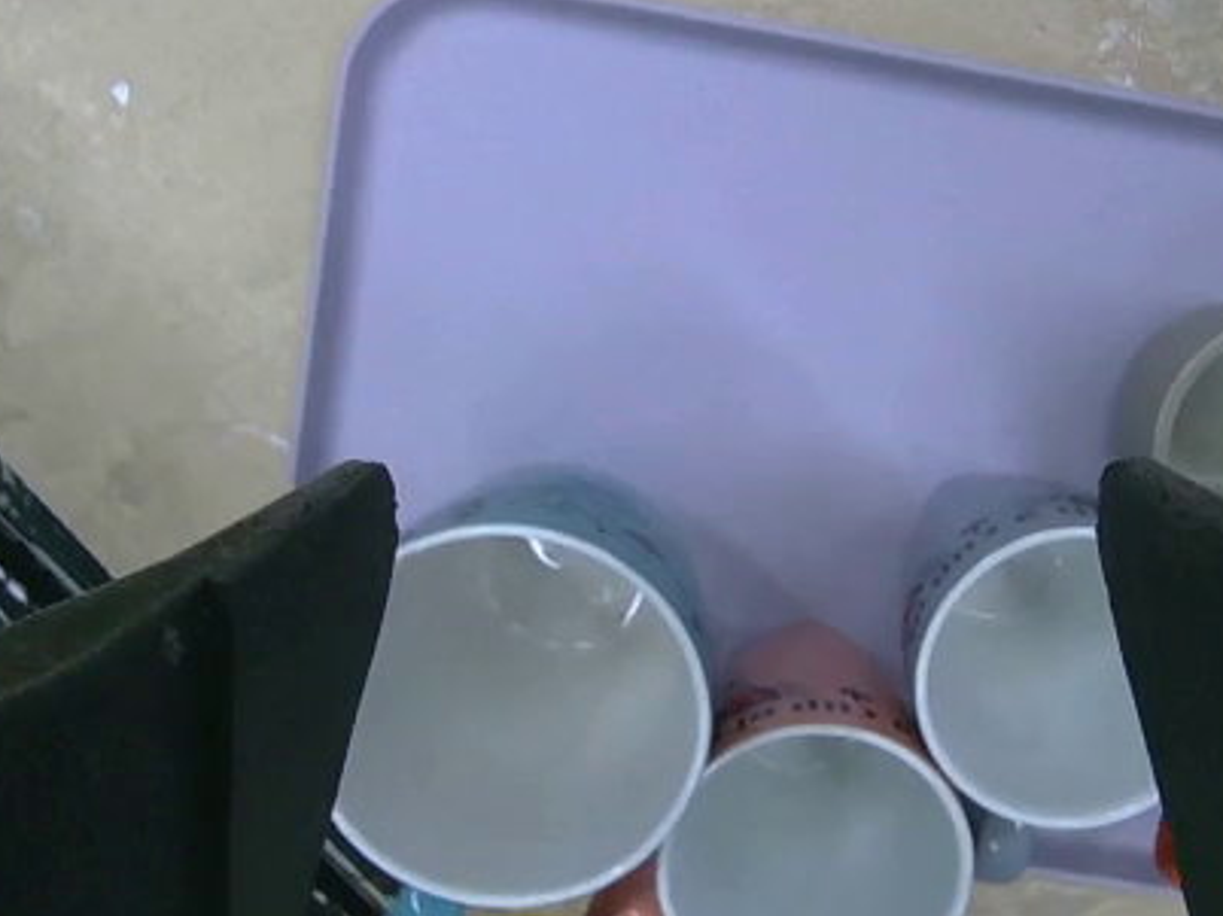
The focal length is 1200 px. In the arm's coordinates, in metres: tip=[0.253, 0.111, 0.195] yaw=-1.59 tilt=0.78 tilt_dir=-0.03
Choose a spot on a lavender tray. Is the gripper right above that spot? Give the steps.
Lavender tray: pixel (777, 275)
Spot straight below the gripper: (743, 331)
Offset right in the picture ≈ 0.010 m
Offset up in the picture ≈ 0.016 m
Picture right, in the arm's axes = (cos(yaw), sin(yaw)) = (cos(-1.59), sin(-1.59)) = (-0.019, -1.000)
Picture up, in the arm's axes = (-sin(yaw), cos(yaw)) = (1.000, -0.019)
Move = offset right × picture right + offset up × picture up = 0.010 × (-0.019, -1.000) + 0.016 × (1.000, -0.019) = (0.016, -0.010) m
Target = tip + move = (0.253, 0.111) + (0.016, -0.010) = (0.269, 0.101) m
Length of the move = √(0.016² + (-0.010)²) = 0.019 m
Lined up (within 0.02 m)? 0.019 < 0.02, so yes
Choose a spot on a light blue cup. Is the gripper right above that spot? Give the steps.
Light blue cup: pixel (533, 728)
Spot straight below the gripper: (743, 331)
Offset right in the picture ≈ -0.052 m
Offset up in the picture ≈ -0.094 m
Picture right, in the arm's axes = (cos(yaw), sin(yaw)) = (cos(-1.59), sin(-1.59)) = (-0.019, -1.000)
Picture up, in the arm's axes = (-sin(yaw), cos(yaw)) = (1.000, -0.019)
Move = offset right × picture right + offset up × picture up = -0.052 × (-0.019, -1.000) + (-0.094) × (1.000, -0.019) = (-0.093, 0.054) m
Target = tip + move = (0.253, 0.111) + (-0.093, 0.054) = (0.160, 0.165) m
Length of the move = √((-0.093)² + 0.054²) = 0.108 m
Lined up (within 0.02 m)? 0.108 ≥ 0.02, so no
